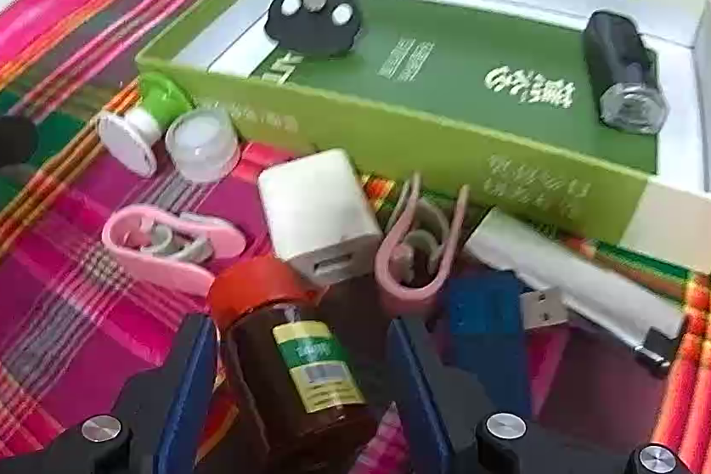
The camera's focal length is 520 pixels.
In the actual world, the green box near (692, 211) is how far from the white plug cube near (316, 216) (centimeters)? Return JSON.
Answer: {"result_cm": 11.7}
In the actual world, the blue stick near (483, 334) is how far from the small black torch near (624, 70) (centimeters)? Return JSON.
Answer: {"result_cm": 12.7}
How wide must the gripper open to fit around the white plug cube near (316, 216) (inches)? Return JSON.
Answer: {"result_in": 1.3}
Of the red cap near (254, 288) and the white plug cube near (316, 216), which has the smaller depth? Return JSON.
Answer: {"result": "red cap"}
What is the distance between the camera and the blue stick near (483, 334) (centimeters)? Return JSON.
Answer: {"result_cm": 12.7}
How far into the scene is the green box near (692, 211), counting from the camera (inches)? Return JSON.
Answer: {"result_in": 4.8}
